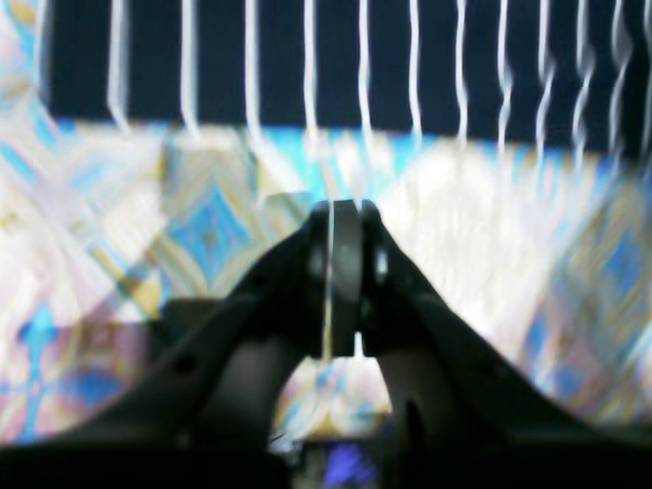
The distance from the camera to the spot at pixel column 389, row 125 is 6.6 inches.
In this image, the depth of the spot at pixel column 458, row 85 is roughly 6.8 inches.
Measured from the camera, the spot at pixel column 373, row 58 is 6.6 inches away.
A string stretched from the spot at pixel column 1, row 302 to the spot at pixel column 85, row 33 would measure 4.5 inches.
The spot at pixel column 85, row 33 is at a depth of 6.0 inches.
